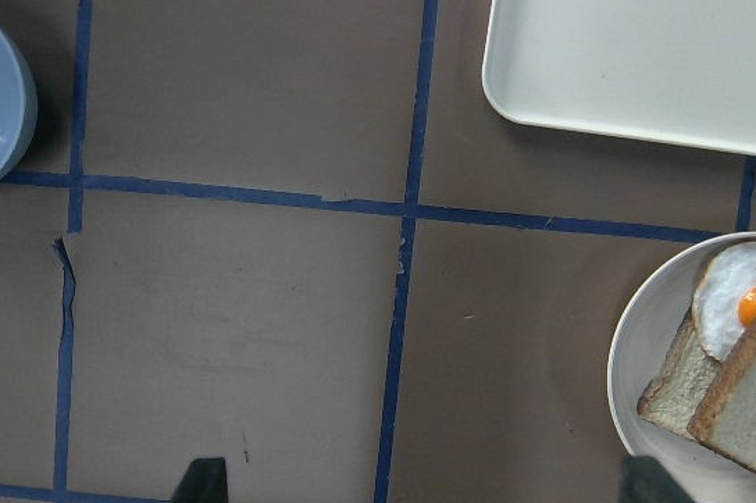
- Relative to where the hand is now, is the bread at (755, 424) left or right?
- right
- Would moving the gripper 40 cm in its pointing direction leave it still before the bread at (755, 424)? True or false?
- false
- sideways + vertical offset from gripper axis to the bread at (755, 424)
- right: 25.2 cm, then down: 9.9 cm
